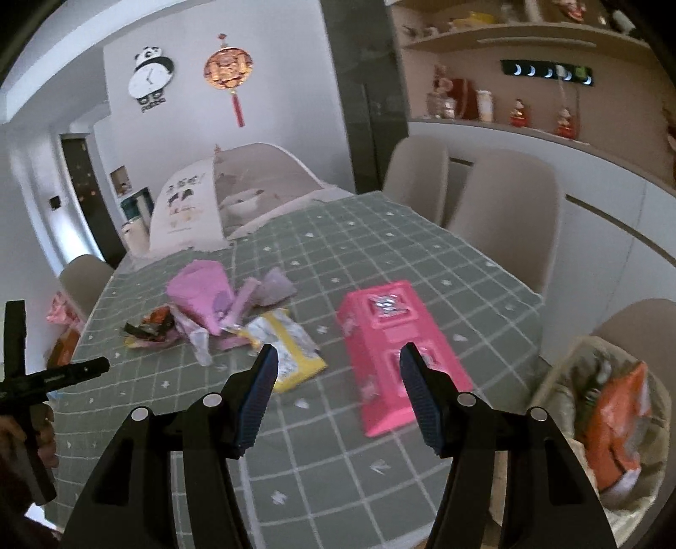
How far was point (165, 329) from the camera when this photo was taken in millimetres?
354

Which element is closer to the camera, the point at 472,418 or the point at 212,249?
the point at 472,418

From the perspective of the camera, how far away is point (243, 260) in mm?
532

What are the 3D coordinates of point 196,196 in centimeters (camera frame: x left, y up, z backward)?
(40.8, 25.2, -64.0)

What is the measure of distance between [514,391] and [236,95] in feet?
7.110

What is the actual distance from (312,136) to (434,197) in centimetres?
135.2

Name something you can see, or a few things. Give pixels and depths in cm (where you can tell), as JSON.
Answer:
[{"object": "pink box", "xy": [393, 351]}, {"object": "yellow packet", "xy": [287, 342], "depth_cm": 29.5}, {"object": "translucent trash bag", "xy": [613, 422]}]

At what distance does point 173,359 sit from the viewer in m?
0.330

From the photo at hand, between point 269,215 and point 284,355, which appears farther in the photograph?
point 269,215

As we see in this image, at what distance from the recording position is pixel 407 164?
1.104 m

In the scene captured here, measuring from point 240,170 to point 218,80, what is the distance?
1332mm

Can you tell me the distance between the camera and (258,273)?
48.0 centimetres

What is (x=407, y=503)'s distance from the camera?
15.6cm

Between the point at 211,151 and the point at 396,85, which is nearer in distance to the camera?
the point at 396,85

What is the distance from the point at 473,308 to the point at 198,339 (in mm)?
366

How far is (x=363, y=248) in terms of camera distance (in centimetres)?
48.7

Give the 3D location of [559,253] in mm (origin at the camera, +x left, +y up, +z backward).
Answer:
(-832, 117, -719)

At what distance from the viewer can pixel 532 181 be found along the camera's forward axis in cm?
61.4
